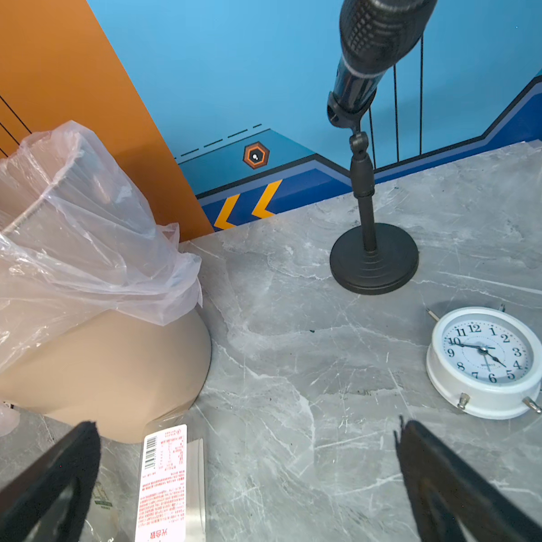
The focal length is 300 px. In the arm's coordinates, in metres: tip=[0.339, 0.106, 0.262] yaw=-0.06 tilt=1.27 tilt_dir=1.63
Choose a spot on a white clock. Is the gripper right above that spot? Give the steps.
White clock: pixel (486, 362)
Where the gripper would land: (354, 530)
Gap right in the image ≈ 0.146 m
Gap up in the image ≈ 0.098 m
Image right, in the arm's axes = (cos(yaw), sin(yaw)) = (cos(-0.06), sin(-0.06)) = (0.998, -0.060)
Image up, in the arm's axes = (-sin(yaw), cos(yaw)) = (0.060, 0.998)
Move = gap right · image right + gap up · image up = 0.146 · (0.998, -0.060) + 0.098 · (0.060, 0.998) = (0.152, 0.089) m
Goal = tip + move = (0.339, 0.106) + (0.152, 0.089) = (0.491, 0.195) m
Length of the move = √(0.152² + 0.089²) = 0.176 m
Lined up (within 0.02 m)? 0.176 ≥ 0.02, so no
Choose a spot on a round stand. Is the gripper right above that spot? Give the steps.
Round stand: pixel (373, 258)
Where the gripper would land: (354, 530)
Gap right in the image ≈ 0.095 m
Gap up in the image ≈ 0.257 m
Image right, in the arm's axes = (cos(yaw), sin(yaw)) = (cos(-0.06), sin(-0.06)) = (0.998, -0.060)
Image up, in the arm's axes = (-sin(yaw), cos(yaw)) = (0.060, 0.998)
Move = gap right · image right + gap up · image up = 0.095 · (0.998, -0.060) + 0.257 · (0.060, 0.998) = (0.110, 0.251) m
Goal = tip + move = (0.339, 0.106) + (0.110, 0.251) = (0.449, 0.357) m
Length of the move = √(0.110² + 0.251²) = 0.274 m
Lined up (within 0.02 m)? 0.274 ≥ 0.02, so no
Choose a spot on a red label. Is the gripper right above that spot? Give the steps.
Red label: pixel (162, 483)
Where the gripper would land: (354, 530)
Gap right in the image ≈ -0.169 m
Gap up in the image ≈ 0.038 m
Image right, in the arm's axes = (cos(yaw), sin(yaw)) = (cos(-0.06), sin(-0.06)) = (0.998, -0.060)
Image up, in the arm's axes = (-sin(yaw), cos(yaw)) = (0.060, 0.998)
Move = gap right · image right + gap up · image up = -0.169 · (0.998, -0.060) + 0.038 · (0.060, 0.998) = (-0.166, 0.048) m
Goal = tip + move = (0.339, 0.106) + (-0.166, 0.048) = (0.173, 0.154) m
Length of the move = √((-0.166)² + 0.048²) = 0.173 m
Lined up (within 0.02 m)? 0.173 ≥ 0.02, so no
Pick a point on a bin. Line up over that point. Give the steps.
Bin: pixel (106, 366)
Where the gripper would land: (354, 530)
Gap right in the image ≈ -0.179 m
Gap up in the image ≈ 0.106 m
Image right, in the arm's axes = (cos(yaw), sin(yaw)) = (cos(-0.06), sin(-0.06)) = (0.998, -0.060)
Image up, in the arm's axes = (-sin(yaw), cos(yaw)) = (0.060, 0.998)
Move = gap right · image right + gap up · image up = -0.179 · (0.998, -0.060) + 0.106 · (0.060, 0.998) = (-0.172, 0.117) m
Goal = tip + move = (0.339, 0.106) + (-0.172, 0.117) = (0.167, 0.223) m
Length of the move = √((-0.172)² + 0.117²) = 0.208 m
Lined up before the move (within 0.02 m)? 0.208 ≥ 0.02, so no
